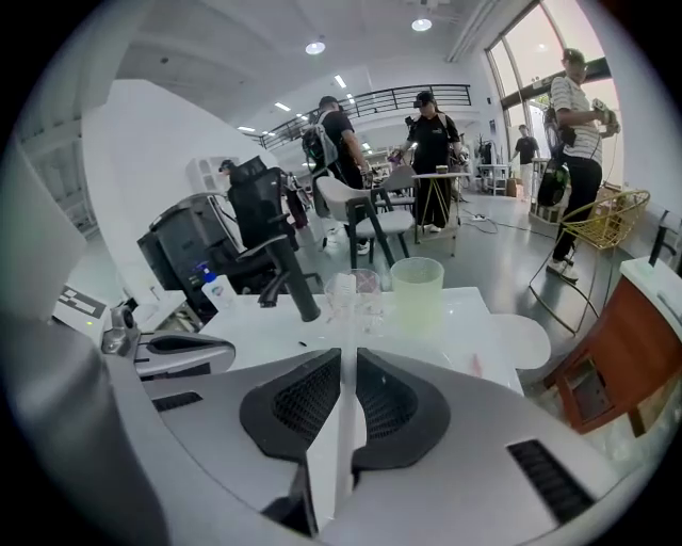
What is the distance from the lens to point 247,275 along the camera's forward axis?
2.854 ft

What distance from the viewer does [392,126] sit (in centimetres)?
374.2

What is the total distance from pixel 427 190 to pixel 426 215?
25.8 cm

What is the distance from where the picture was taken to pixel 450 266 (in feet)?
3.658

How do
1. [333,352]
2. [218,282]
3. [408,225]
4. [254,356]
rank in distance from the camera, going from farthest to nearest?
[408,225]
[218,282]
[254,356]
[333,352]

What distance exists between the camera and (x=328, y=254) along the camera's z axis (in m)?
1.859

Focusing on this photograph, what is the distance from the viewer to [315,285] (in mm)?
1337

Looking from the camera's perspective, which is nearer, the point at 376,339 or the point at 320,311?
the point at 376,339

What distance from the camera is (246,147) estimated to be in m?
2.575

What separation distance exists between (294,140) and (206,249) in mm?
5398

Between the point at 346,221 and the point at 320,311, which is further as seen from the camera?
the point at 346,221

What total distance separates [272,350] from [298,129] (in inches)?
252.51

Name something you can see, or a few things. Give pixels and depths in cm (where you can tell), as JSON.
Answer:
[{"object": "green cup", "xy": [418, 292], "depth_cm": 20.2}, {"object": "clear cup", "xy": [370, 294]}]

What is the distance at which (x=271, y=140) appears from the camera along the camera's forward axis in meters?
4.205

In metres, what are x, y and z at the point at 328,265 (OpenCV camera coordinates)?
(-0.200, -0.081, 1.613)

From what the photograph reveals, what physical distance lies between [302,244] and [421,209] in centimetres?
178.7

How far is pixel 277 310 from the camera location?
373 millimetres

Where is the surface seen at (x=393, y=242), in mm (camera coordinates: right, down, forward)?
(475, -321, 1648)
